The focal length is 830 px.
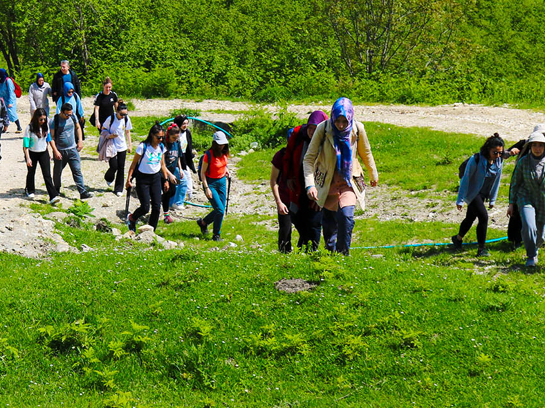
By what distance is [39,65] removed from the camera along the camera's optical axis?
39.2 m

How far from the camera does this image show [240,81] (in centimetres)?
3654

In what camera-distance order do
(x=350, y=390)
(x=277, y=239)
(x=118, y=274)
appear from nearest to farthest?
(x=350, y=390) → (x=118, y=274) → (x=277, y=239)

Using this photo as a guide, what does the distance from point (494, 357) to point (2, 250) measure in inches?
305

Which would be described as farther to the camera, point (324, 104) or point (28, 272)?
point (324, 104)

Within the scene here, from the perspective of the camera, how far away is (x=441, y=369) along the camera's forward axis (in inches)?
370

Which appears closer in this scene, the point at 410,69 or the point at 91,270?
the point at 91,270

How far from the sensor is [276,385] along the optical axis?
9207mm

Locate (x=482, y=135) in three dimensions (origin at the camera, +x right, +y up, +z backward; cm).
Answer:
(569, 189, -2348)

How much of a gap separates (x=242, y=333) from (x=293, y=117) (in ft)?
54.2

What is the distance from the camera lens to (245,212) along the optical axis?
19.0 meters

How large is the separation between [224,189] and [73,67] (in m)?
27.2

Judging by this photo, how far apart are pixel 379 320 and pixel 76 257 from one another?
532cm

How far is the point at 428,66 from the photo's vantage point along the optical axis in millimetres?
39722

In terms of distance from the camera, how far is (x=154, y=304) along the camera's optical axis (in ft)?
34.0

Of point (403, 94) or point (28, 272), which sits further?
point (403, 94)

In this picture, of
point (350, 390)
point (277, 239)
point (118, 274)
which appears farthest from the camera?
point (277, 239)

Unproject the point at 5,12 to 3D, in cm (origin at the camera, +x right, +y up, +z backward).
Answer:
(-1289, 926, -3872)

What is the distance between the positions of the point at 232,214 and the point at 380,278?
818 centimetres

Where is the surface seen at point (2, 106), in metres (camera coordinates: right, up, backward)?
(-6.73, 2.42, -20.12)

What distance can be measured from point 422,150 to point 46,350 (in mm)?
14788

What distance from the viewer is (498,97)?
3133cm

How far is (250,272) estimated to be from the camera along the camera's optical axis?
1114cm
